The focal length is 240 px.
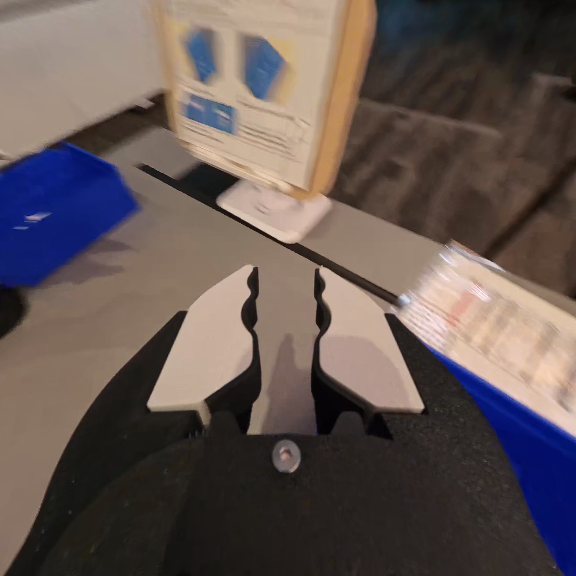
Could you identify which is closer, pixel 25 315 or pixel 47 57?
pixel 25 315

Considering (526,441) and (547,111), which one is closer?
(526,441)

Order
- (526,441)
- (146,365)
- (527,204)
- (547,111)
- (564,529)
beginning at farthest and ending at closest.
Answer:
(547,111)
(527,204)
(526,441)
(564,529)
(146,365)

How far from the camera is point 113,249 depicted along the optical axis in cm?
51.6

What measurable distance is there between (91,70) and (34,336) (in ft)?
9.80

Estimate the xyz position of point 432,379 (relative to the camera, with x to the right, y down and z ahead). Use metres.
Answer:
(0.041, 0.026, 0.069)

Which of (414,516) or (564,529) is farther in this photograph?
(564,529)

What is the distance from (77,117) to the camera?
7.313ft

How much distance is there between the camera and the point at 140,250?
51.1 cm

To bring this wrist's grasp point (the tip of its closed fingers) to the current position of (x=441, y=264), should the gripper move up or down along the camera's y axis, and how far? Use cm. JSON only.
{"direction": "up", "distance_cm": 3.4}

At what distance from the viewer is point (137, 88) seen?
2.49 metres

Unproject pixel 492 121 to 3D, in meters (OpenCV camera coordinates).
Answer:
(1.745, -1.424, 2.065)

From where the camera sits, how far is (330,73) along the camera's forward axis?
280 mm

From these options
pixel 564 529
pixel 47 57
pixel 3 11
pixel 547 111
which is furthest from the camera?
pixel 547 111

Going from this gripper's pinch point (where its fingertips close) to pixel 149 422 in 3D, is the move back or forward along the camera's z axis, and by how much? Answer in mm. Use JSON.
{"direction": "back", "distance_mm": 85}

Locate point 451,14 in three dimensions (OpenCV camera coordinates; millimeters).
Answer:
(2504, -4173, 3691)

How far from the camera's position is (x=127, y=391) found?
0.210 feet

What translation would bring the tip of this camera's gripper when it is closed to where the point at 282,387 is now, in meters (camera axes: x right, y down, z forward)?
(-0.007, 0.157, 0.213)

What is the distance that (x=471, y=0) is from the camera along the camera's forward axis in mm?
3947

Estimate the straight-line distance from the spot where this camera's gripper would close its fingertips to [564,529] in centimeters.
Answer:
35.1

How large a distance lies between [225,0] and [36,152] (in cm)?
291.8

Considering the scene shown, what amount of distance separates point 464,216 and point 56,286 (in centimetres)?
190.1

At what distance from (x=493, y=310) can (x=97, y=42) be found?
3.42 m

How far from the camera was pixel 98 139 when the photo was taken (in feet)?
7.36

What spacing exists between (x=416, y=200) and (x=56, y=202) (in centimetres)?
176.3

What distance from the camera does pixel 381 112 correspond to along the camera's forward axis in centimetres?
224.4

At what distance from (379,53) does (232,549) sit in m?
4.39
